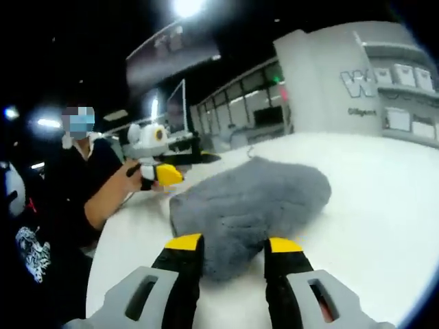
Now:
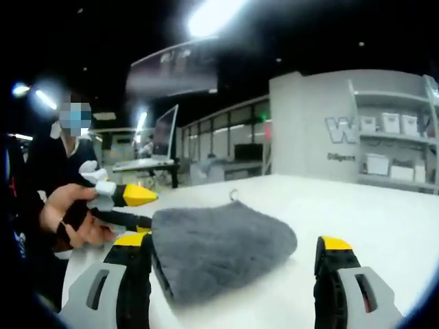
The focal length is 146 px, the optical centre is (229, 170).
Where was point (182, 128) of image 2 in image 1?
[197, 106]
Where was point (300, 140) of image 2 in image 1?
[318, 97]
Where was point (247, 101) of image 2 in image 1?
[256, 66]
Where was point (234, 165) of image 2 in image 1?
[256, 131]
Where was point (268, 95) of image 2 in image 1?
[276, 57]
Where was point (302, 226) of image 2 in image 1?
[333, 179]
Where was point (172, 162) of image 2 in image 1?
[191, 135]
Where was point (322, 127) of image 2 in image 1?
[337, 82]
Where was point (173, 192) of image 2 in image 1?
[197, 166]
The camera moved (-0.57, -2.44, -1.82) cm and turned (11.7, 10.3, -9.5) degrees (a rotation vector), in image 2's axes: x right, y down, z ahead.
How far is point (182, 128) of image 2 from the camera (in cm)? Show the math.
In image 1: (197, 106)
Lens distortion: too large to triangulate
Depth: about 628.8 cm
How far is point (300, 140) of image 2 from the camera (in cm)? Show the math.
In image 1: (318, 97)
Lens distortion: too large to triangulate
Depth: about 232.6 cm
